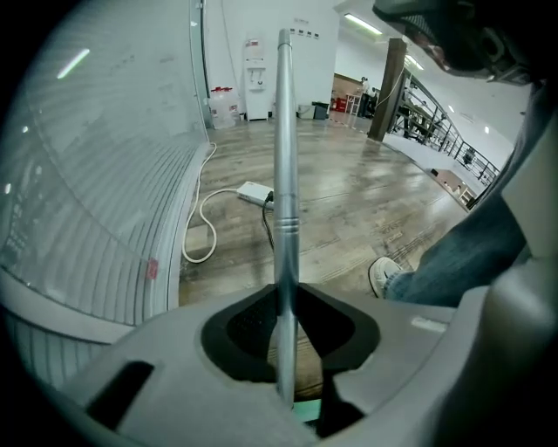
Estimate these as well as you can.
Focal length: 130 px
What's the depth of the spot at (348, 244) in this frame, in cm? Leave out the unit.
38.8
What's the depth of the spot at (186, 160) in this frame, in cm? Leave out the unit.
56.7
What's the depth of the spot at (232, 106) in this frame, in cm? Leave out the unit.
143.3
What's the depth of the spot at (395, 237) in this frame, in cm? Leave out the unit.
40.3
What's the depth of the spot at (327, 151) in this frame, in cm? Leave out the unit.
88.7
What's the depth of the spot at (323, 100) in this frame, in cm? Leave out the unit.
188.9
